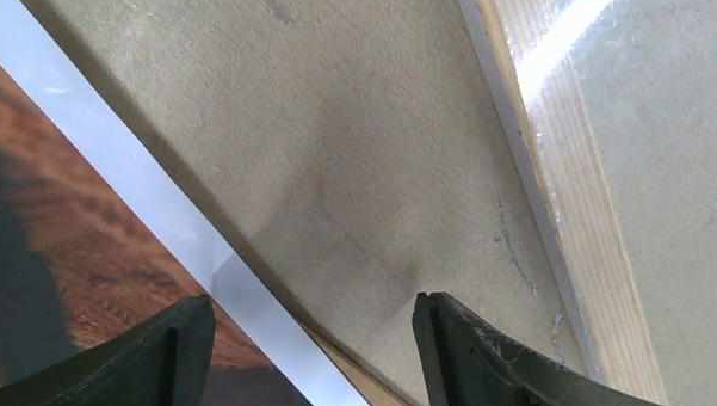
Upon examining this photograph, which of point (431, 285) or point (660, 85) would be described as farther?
point (431, 285)

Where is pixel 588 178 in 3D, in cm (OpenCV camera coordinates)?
(6.5, -0.7, 14.6)

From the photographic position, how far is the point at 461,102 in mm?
139

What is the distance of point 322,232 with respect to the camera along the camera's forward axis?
0.504 feet

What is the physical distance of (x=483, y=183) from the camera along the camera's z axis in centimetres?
14.8

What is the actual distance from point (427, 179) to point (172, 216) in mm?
75

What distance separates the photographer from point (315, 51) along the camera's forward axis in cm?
13.4

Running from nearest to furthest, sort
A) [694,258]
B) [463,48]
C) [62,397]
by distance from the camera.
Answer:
[62,397] → [463,48] → [694,258]

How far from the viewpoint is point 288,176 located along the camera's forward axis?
147 millimetres

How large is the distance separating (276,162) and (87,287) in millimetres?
74

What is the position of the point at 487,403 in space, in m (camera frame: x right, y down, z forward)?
(0.023, 0.036, 0.091)

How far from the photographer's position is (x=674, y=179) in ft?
0.483

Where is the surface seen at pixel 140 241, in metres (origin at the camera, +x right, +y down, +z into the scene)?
(-0.065, 0.012, 0.151)

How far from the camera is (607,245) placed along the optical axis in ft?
0.503

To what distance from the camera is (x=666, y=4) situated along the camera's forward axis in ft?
0.424

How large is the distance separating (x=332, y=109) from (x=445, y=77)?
3.1 centimetres

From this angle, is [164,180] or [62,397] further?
[164,180]

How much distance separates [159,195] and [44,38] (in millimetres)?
49

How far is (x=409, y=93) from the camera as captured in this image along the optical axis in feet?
0.452

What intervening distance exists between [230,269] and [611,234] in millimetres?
114

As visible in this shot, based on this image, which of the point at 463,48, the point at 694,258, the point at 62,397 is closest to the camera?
the point at 62,397

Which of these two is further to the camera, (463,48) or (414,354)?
(414,354)

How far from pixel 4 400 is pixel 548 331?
15.0 cm
